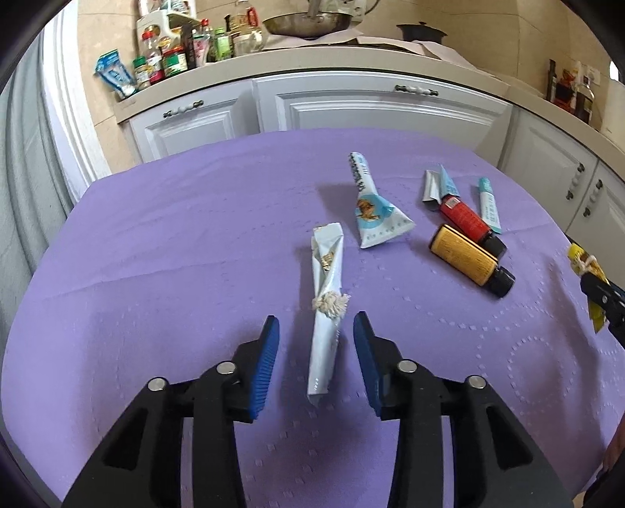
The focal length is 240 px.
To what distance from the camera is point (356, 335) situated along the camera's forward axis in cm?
11.1

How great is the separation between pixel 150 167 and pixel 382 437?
477 millimetres

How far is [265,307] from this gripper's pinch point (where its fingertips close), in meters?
0.04

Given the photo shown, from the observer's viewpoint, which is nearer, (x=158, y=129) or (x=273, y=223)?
(x=273, y=223)

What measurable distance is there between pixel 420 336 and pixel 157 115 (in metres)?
0.73

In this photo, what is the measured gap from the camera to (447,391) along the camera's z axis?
2.58 inches

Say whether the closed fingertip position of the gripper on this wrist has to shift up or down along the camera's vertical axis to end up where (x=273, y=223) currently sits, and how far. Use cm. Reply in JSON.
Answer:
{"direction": "up", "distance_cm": 6.8}

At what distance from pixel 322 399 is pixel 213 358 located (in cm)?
6.6

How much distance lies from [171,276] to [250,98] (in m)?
0.52

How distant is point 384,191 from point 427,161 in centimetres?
11.9

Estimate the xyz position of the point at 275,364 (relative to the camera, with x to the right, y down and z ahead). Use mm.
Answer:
(-21, 55, 120)

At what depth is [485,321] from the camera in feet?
0.41

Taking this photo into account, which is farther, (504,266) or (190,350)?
(504,266)

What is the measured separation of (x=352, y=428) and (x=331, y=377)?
1.14 inches

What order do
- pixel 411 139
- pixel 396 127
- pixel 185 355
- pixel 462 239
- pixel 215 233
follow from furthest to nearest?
pixel 396 127, pixel 411 139, pixel 215 233, pixel 462 239, pixel 185 355

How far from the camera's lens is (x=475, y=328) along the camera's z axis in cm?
12.3

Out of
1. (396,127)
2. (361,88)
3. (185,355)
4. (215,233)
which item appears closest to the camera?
(185,355)

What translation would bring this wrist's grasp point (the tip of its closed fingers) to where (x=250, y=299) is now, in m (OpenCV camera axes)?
(-0.042, -0.011, 0.019)

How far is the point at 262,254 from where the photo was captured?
0.18 m

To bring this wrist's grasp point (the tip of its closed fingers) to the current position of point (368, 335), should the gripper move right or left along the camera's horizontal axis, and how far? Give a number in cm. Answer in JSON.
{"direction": "right", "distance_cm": 2.3}

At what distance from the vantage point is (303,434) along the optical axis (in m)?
0.09

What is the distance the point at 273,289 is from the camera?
0.15 m

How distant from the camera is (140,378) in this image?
109 millimetres

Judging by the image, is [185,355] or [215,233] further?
[215,233]

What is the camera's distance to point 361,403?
0.10 meters

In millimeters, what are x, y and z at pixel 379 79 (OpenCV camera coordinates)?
(151, -435, 433)

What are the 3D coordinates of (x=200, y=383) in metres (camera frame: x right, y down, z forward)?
(-0.038, 0.040, 0.066)
